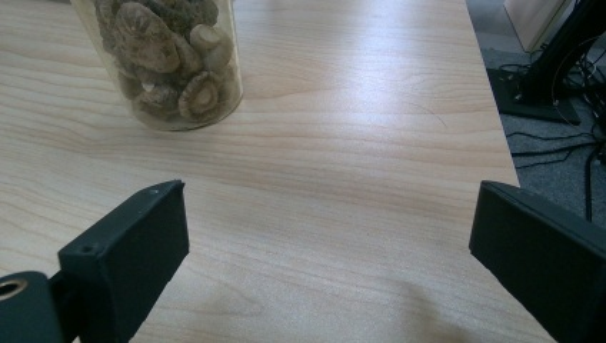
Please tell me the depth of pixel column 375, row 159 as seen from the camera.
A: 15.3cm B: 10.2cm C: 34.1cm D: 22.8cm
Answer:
A
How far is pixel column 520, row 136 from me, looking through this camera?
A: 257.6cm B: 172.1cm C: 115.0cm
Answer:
C
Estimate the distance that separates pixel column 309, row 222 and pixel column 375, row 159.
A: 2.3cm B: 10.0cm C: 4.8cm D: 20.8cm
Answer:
C
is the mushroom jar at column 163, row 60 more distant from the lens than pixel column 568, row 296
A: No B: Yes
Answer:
B
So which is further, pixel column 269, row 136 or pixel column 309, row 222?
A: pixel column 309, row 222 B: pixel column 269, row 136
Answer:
B
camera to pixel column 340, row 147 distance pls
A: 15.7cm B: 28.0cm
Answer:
A
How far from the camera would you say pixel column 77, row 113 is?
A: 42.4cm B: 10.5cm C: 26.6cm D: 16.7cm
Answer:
D
